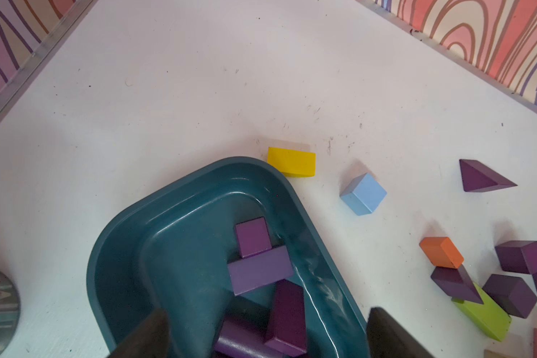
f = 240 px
The yellow cube at <293, 163> lies roughly 0.184 m from the fingertips.
The side of the gripper that the purple prism at <286, 331> is on is the right.
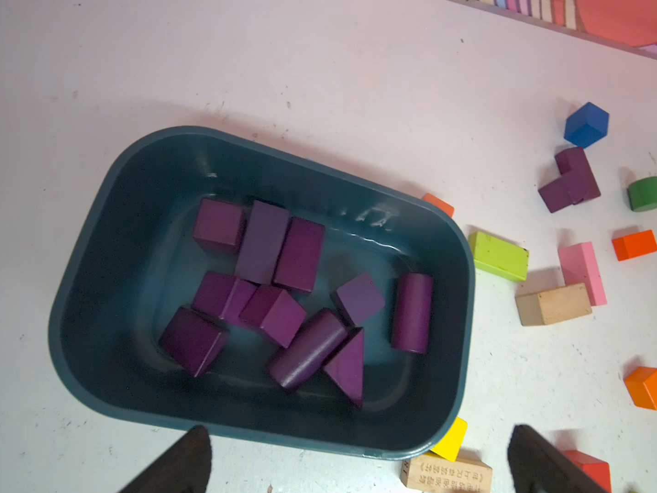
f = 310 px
The plain wooden block at <560, 304> lies roughly 0.269 m from the fingertips.
The side of the gripper that the yellow cube at <454, 448> is on is the right.
